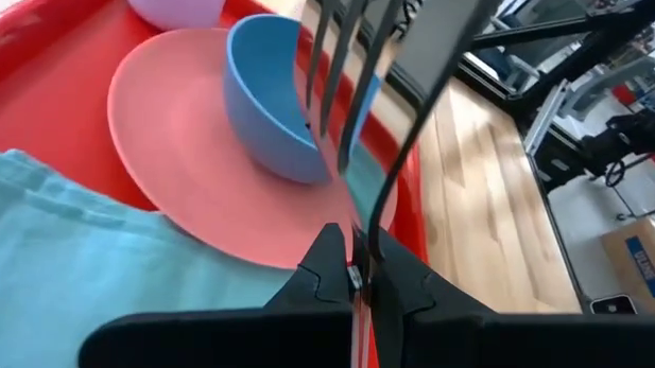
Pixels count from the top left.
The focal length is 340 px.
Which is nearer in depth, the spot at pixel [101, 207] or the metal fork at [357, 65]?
the metal fork at [357, 65]
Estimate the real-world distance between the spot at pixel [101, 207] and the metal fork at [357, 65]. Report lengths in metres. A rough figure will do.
approx. 0.18 metres
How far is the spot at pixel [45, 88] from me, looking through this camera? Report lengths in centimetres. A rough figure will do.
approx. 22 centimetres
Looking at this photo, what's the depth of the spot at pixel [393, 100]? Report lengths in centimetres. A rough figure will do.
approx. 7 centimetres
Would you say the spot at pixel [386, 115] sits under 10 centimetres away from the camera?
yep
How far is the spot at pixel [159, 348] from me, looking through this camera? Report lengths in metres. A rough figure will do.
approx. 0.03 metres
